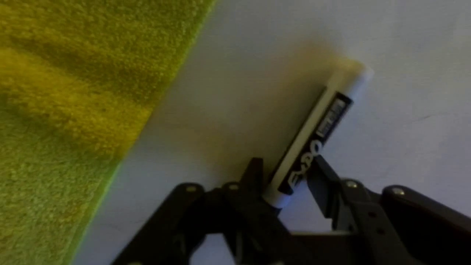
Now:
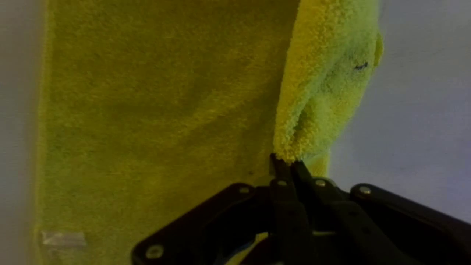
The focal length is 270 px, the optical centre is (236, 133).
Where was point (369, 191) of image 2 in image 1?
on the gripper
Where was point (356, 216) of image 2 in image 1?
on the gripper
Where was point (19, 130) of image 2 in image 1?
out of view
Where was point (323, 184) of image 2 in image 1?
on the gripper
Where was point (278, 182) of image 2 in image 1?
on the gripper
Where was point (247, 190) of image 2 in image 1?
on the gripper
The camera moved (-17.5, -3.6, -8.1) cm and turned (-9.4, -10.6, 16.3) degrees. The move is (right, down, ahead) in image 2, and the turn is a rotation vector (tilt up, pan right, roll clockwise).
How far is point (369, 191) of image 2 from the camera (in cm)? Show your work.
Match in image 1: it moves with the camera, so can't triangulate
Depth ≈ 11.7 cm
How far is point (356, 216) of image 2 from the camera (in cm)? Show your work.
Match in image 1: it moves with the camera, so can't triangulate
Depth ≈ 9.5 cm
